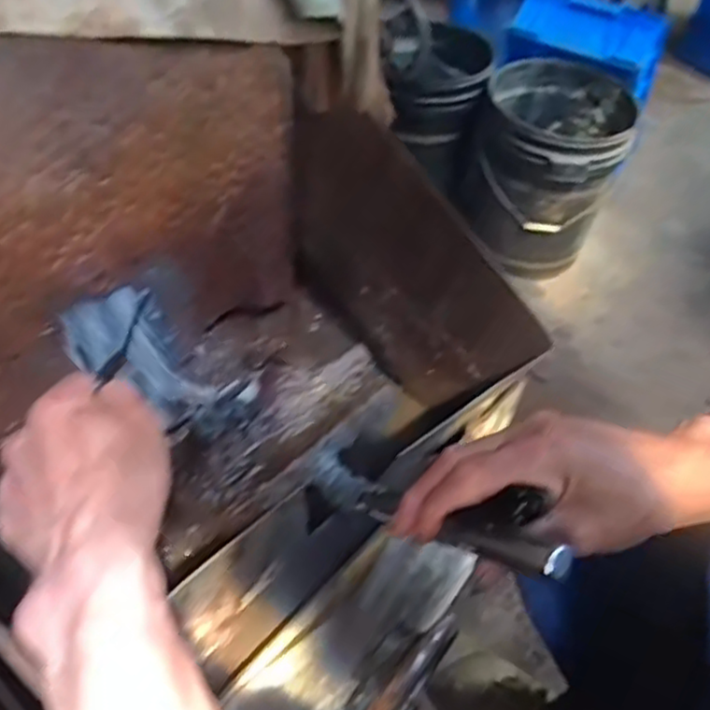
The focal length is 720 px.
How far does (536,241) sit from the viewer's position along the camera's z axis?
5.741 feet

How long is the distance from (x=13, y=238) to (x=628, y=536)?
16.33 inches

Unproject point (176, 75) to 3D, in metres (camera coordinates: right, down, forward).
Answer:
(-0.129, -0.202, 0.522)

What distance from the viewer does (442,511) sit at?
368 mm

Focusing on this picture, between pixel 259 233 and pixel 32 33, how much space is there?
0.927 feet

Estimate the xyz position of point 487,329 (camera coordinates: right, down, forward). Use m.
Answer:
(0.107, -0.021, 0.581)

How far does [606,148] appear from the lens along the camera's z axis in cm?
144.0

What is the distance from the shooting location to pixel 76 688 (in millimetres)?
259

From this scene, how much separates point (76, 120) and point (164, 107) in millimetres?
72

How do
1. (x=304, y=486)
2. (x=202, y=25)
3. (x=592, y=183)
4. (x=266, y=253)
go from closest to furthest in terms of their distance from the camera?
(x=304, y=486)
(x=202, y=25)
(x=266, y=253)
(x=592, y=183)

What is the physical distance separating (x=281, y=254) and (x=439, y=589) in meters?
0.35

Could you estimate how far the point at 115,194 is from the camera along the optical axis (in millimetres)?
520

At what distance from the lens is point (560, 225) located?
1877 mm

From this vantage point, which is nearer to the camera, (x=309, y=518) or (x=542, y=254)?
(x=309, y=518)

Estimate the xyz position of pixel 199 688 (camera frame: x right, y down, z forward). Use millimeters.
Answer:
(-59, 126, 272)

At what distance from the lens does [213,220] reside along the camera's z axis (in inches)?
25.13

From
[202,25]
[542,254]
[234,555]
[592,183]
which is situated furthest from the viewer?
[542,254]

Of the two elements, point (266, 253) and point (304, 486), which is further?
point (266, 253)

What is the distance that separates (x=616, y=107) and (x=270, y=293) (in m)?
1.35

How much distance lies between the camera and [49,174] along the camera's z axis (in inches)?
18.66

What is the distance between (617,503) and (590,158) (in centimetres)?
129.4

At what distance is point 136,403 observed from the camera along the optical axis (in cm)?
37.6

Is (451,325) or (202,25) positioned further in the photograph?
(451,325)
